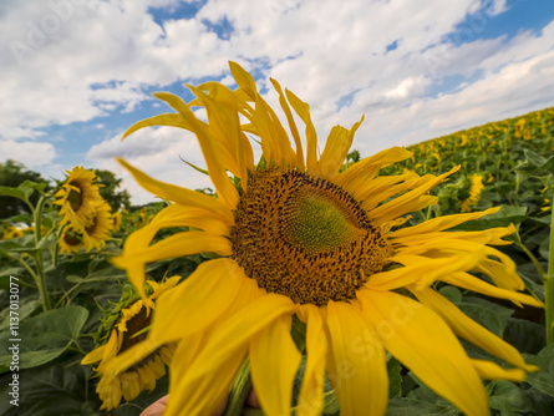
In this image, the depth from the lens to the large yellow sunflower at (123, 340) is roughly 62.2 cm.
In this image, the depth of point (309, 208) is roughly 55.9 cm.
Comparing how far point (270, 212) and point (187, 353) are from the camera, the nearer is point (187, 353).
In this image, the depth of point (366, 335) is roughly 40.1 cm.
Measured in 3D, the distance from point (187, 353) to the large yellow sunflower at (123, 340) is 31.4 cm.
